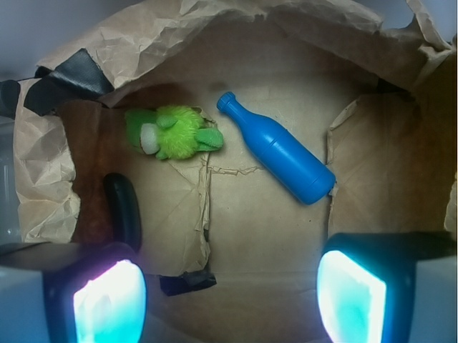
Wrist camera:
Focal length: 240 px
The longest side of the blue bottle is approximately 11.4 centimeters.
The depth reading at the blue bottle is 17.7 centimeters.
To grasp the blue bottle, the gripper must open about 3.1 centimeters.
